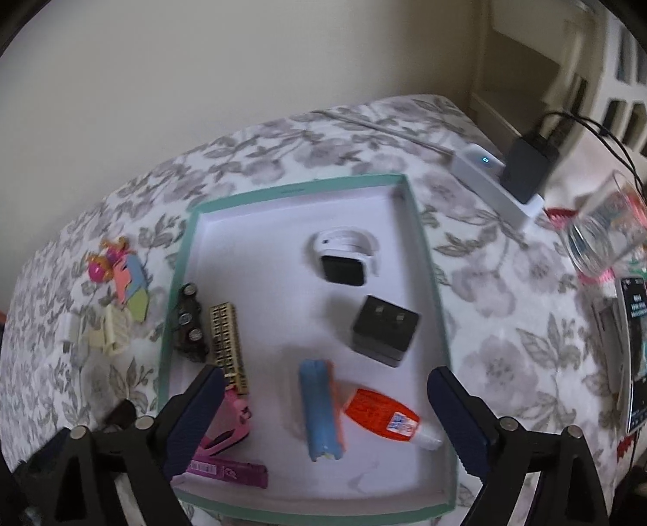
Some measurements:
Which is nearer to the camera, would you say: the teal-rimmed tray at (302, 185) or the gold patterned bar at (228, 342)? the gold patterned bar
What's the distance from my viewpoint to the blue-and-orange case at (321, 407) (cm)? 14.9 centimetres
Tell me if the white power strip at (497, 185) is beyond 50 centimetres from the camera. no
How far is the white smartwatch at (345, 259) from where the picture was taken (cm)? 20.6 centimetres
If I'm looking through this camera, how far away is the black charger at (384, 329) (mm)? 156 millimetres
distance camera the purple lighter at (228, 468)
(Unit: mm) 154 millimetres
